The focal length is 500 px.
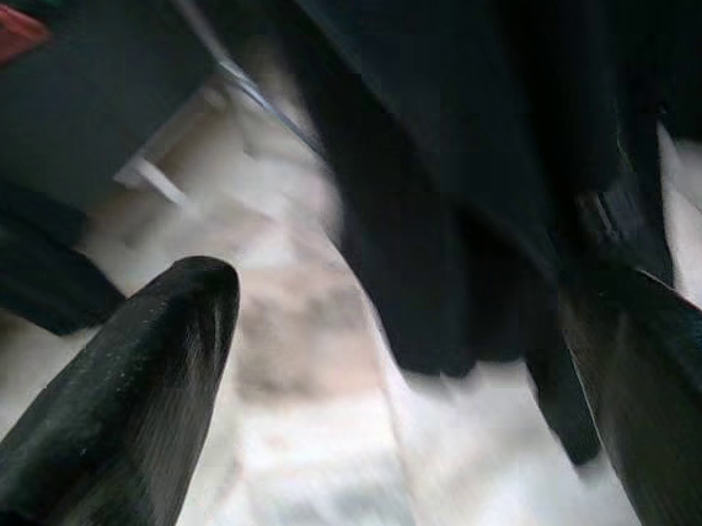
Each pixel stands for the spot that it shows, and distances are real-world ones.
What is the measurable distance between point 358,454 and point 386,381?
0.434ft

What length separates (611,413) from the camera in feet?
0.26

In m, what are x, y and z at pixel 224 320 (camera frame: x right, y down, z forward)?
(-0.024, 0.011, 0.095)

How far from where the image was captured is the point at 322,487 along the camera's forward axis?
85.0 cm

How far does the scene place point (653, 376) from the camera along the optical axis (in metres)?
0.07

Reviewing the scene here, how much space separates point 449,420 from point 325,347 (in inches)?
11.13

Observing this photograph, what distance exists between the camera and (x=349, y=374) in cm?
93.9

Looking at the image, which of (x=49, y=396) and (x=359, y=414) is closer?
(x=49, y=396)

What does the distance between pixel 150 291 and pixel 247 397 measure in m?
0.97

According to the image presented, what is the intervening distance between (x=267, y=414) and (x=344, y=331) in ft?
0.71

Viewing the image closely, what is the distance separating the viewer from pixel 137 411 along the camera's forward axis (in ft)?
0.20

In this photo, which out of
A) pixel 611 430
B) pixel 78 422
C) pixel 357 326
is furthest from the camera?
pixel 357 326

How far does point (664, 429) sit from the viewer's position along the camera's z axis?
0.216ft

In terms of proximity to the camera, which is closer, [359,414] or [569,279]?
[569,279]

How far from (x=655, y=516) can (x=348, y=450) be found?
2.776 ft

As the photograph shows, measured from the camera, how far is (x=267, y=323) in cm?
107.5

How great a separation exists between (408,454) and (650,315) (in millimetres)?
820

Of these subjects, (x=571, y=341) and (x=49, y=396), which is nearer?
(x=49, y=396)

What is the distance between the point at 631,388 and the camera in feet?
0.24

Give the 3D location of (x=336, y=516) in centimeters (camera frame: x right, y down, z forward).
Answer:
(-2.3, 41.3, 81.8)

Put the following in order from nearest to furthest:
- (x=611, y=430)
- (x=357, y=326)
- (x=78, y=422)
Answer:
(x=78, y=422) < (x=611, y=430) < (x=357, y=326)

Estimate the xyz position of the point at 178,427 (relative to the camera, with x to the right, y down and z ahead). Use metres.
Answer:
(-0.025, 0.024, 0.073)

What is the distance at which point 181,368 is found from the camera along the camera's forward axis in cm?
7.3
